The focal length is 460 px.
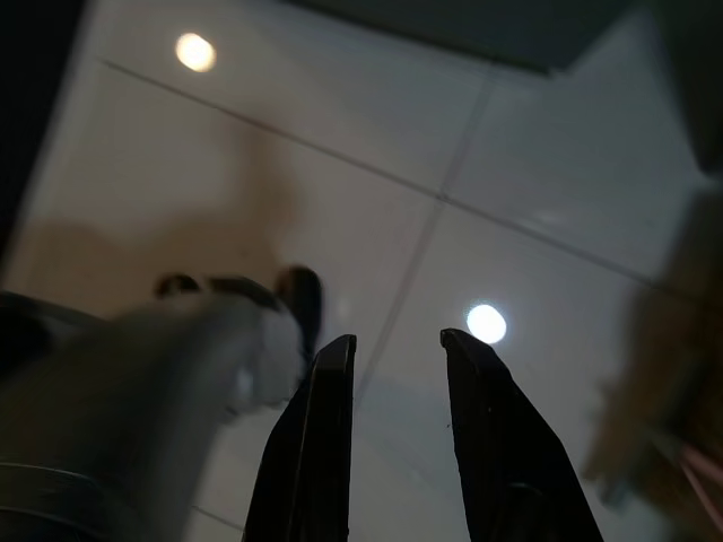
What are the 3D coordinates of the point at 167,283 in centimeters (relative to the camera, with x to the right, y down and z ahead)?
(-28.4, 2.7, 66.9)

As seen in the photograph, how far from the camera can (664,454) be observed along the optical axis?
20.78 inches

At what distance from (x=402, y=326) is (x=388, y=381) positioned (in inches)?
3.10

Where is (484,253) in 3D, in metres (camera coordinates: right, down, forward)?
(0.165, -0.016, 0.618)

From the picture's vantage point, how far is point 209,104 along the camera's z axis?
0.638 metres

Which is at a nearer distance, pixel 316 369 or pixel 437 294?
pixel 316 369

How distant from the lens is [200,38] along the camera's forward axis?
632 millimetres

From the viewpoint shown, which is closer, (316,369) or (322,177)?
(316,369)

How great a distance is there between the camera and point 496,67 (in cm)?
60.1

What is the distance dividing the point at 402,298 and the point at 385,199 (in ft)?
0.453

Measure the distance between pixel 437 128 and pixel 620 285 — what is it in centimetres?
32.1

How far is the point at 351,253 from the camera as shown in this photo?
24.93 inches

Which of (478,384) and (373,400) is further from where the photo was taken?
(373,400)

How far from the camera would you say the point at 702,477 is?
47.6cm

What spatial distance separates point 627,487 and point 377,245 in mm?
449

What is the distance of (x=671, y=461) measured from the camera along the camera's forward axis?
20.19 inches

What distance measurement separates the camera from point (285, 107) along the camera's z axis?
0.629 meters

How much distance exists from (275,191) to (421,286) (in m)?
0.242

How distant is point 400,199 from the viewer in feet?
2.047

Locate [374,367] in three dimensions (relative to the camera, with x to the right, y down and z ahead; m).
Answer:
(0.018, 0.142, 0.636)

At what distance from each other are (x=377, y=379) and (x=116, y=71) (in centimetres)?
56.7
